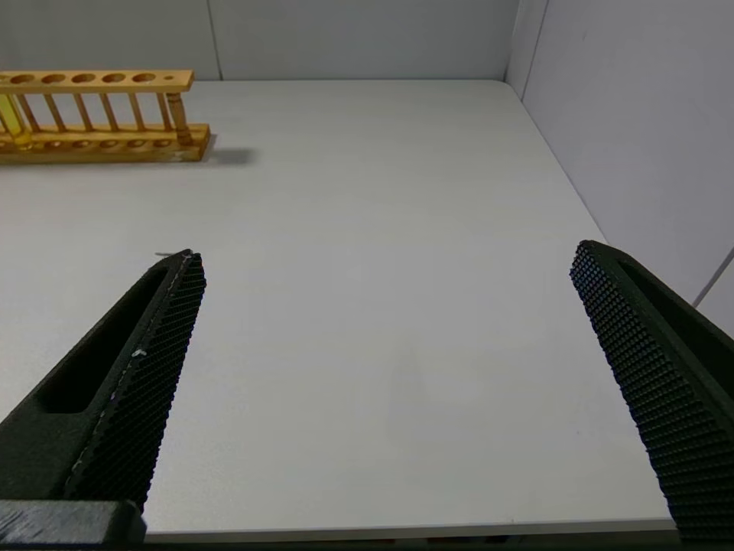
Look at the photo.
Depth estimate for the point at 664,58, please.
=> 42.4 cm
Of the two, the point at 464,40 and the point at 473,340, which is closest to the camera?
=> The point at 473,340
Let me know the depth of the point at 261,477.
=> 26.4 cm
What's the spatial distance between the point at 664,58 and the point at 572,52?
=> 17.5 cm
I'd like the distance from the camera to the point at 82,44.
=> 69.8 cm
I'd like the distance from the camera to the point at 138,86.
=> 51.2 cm
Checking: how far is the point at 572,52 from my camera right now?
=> 58.2 cm
